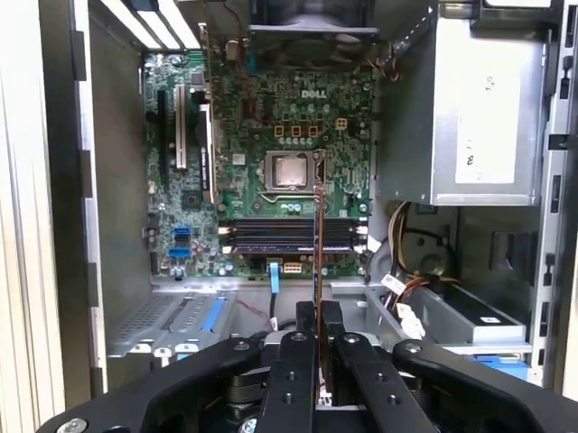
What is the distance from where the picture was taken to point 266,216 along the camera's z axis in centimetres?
39.7

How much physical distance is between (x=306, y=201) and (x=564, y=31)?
25.4 centimetres

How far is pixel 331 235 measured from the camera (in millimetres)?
395

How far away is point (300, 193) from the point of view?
394mm

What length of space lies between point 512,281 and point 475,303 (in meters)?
0.041

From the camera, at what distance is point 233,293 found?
0.412 m

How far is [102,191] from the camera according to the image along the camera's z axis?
0.975 ft

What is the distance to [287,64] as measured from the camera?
322mm

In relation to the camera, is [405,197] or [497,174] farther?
[405,197]

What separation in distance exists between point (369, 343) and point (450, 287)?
292mm

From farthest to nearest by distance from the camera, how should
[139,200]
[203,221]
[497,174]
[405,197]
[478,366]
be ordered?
[203,221] → [139,200] → [405,197] → [497,174] → [478,366]

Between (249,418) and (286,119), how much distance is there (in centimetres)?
33.0

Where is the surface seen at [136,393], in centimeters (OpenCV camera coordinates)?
(-3.6, 4.1, 8.3)

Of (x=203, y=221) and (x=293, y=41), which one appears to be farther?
(x=203, y=221)

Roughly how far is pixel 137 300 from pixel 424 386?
1.083ft

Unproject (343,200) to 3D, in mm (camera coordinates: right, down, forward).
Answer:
(60, -22, 399)

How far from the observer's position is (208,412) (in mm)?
100

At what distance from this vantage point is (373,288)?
41.5 cm

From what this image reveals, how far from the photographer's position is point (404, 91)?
312mm

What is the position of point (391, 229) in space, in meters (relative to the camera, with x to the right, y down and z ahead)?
(0.115, 0.010, 0.401)

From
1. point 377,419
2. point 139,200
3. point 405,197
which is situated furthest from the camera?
point 139,200

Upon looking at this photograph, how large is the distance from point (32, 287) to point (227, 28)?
365 millimetres

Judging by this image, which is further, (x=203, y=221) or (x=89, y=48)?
(x=203, y=221)
